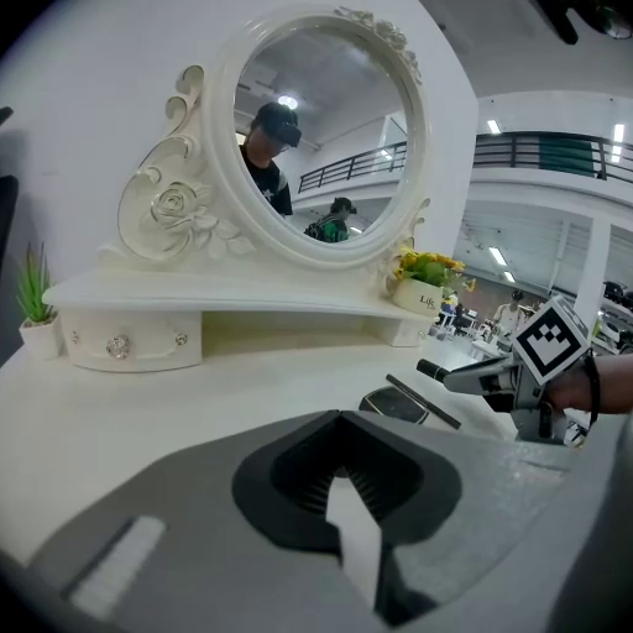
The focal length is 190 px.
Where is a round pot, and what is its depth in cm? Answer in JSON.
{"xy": [413, 296], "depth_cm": 43.3}
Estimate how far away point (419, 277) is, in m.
0.43
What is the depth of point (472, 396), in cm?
30.3
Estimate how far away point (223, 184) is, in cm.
20.8
